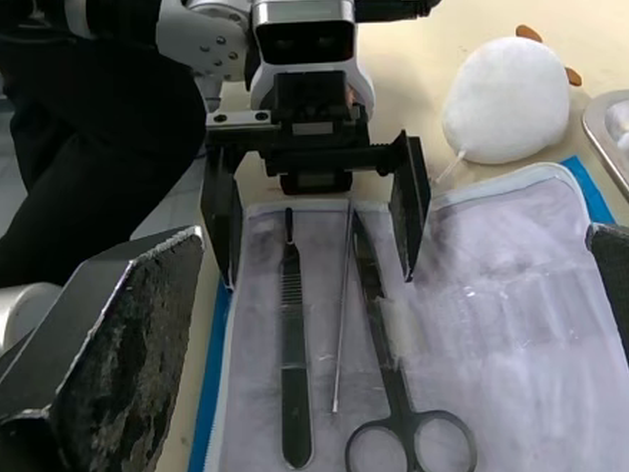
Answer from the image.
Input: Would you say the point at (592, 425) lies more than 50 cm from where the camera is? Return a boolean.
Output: False
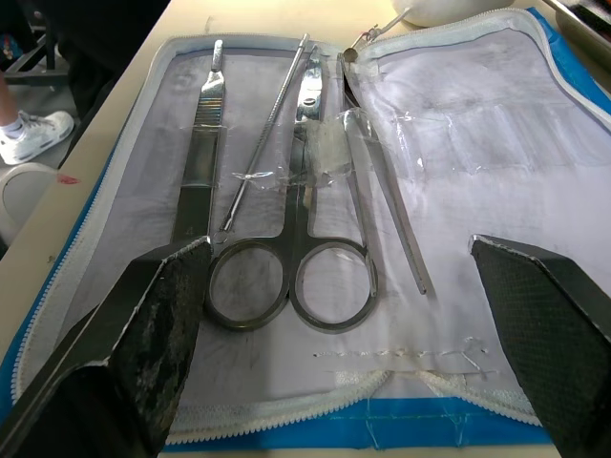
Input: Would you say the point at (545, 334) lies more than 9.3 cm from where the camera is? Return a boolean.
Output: False
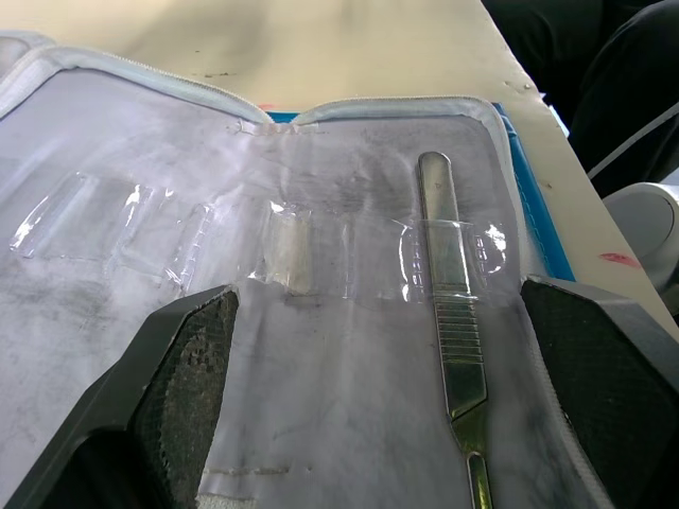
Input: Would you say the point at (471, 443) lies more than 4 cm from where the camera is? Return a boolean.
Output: True
